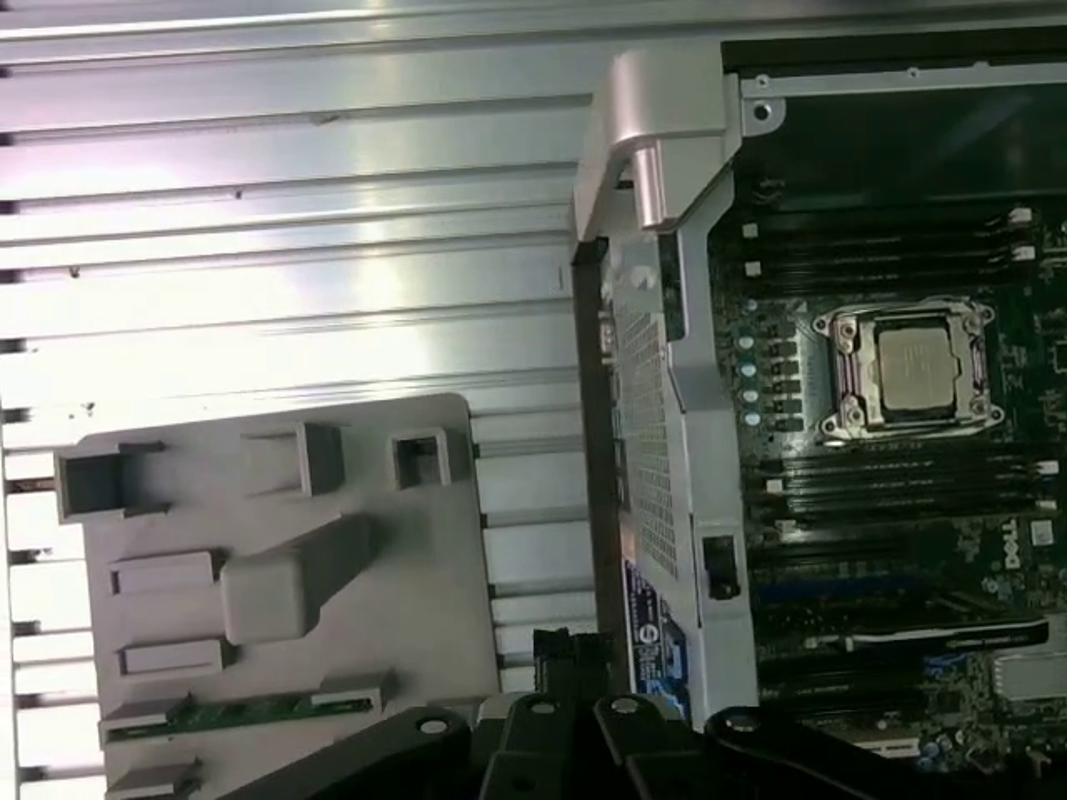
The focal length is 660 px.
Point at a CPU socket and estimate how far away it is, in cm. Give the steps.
Pixel: (909, 359)
Endpoints: (836, 376), (986, 364)
Apparent span = √((986 − 836)² + (376 − 364)²) = 150 px
Actual span ≈ 8.4 cm
Depth = focal length × actual span / apparent span = 660 × 8.4 / 150 = 37.0 cm
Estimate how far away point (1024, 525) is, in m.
0.360
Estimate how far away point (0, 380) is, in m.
0.368
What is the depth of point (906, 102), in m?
0.225
